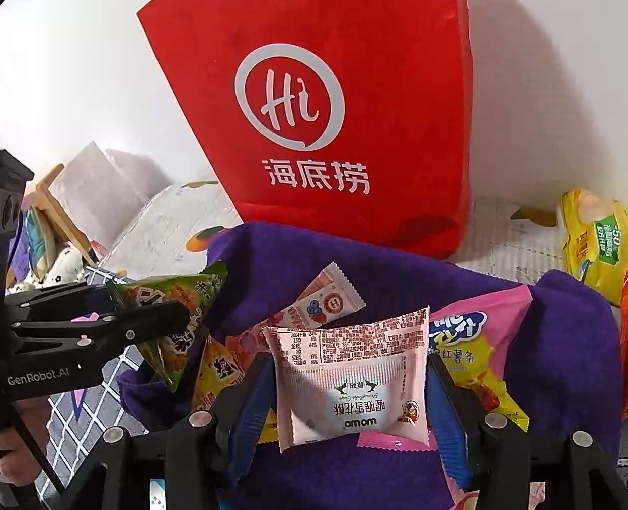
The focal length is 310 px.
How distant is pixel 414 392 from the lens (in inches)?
3.92

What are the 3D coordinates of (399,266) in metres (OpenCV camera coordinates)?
(0.064, 0.008, 0.224)

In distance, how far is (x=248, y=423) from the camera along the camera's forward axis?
0.252ft

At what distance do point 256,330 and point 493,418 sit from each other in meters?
0.18

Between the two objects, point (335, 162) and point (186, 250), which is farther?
point (186, 250)

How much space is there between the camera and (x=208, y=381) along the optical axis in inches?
6.93

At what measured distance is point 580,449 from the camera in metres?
0.04

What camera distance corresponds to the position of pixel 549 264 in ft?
0.73

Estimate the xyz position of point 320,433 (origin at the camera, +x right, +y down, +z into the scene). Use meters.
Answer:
(0.001, 0.068, 0.105)

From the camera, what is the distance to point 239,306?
10.85 inches

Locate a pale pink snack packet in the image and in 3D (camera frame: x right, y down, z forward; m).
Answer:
(352, 386), at (0.013, 0.047, 0.103)

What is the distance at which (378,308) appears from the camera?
22.6cm

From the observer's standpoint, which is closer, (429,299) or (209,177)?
(429,299)

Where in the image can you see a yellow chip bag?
(614, 240)

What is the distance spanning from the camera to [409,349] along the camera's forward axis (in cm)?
10.3

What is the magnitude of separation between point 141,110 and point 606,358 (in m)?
0.64

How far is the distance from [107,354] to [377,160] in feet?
0.63

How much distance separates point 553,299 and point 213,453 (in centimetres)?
21.8

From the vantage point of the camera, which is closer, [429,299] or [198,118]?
[429,299]
